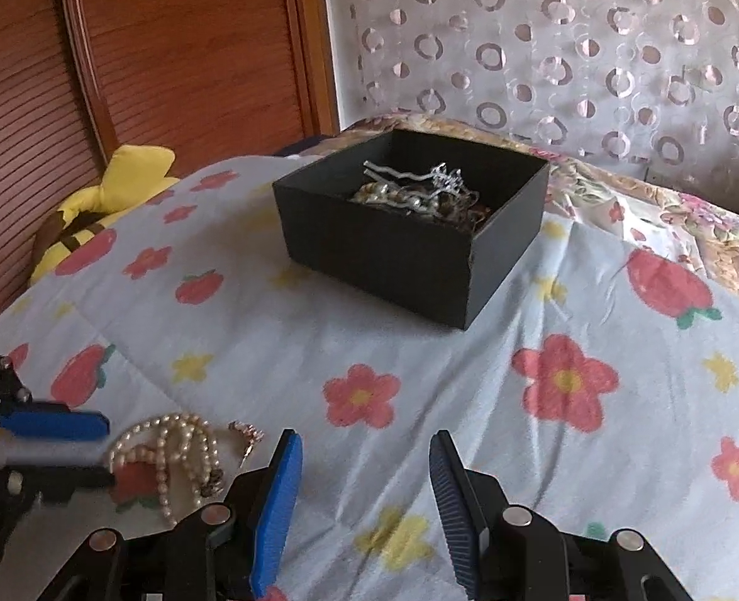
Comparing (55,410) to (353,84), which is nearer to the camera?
(55,410)

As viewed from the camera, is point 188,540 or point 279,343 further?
point 279,343

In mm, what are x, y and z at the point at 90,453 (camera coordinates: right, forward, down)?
(-141, 146, 72)

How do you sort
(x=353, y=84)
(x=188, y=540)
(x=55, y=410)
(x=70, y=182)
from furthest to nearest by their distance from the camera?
(x=353, y=84) > (x=70, y=182) > (x=55, y=410) > (x=188, y=540)

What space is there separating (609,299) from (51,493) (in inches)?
12.09

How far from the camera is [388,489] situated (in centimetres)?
13.3

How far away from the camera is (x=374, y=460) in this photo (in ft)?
0.47

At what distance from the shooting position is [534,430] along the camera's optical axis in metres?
0.15

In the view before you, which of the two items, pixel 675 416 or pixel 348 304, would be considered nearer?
pixel 675 416

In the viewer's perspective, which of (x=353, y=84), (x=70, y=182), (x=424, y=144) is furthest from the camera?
(x=353, y=84)

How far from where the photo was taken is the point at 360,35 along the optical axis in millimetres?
1800

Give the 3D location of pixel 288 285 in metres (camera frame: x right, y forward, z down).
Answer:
(-0.049, 0.232, -0.010)

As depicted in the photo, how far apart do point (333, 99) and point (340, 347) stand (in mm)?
2270

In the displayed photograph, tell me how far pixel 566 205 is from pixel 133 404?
894 mm

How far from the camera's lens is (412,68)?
71.18 inches

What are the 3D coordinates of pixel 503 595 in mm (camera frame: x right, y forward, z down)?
(27, 57, 57)

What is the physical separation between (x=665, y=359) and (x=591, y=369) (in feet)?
0.18

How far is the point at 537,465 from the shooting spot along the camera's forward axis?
13.4 centimetres

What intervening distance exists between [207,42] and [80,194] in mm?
569

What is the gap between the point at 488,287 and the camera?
0.638 feet

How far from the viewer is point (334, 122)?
7.145 ft

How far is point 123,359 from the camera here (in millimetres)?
195

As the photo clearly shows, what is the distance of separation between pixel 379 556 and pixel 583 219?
34.58 inches
